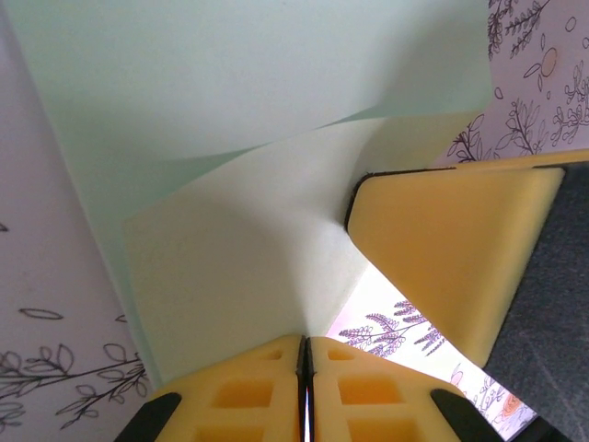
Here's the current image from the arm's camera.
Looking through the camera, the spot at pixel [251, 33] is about 6.0 cm away.
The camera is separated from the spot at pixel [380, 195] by 7.7 cm.
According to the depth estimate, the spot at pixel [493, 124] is 11.0 cm from the camera.
